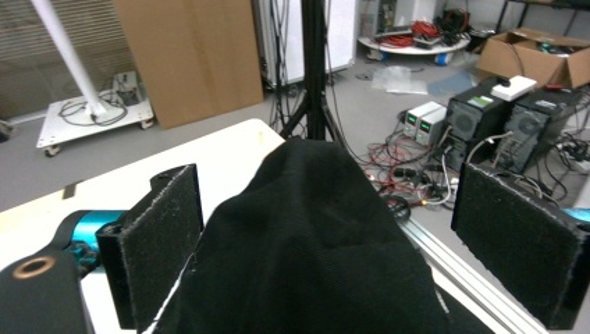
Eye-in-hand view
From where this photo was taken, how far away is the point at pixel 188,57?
around 6 feet
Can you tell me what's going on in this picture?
A gripper's two dark, padded jaws are around a piece of black cloth by a pale tabletop, in a room with cables, electrical boxes and cardboard on a grey floor.
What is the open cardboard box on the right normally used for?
Storing or carrying things
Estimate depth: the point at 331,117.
around 5 feet
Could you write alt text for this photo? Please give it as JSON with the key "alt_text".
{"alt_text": "Black fabric between two dark gripper jaws, with a pale table and a cluttered workshop floor behind"}
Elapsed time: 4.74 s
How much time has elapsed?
4.74 s
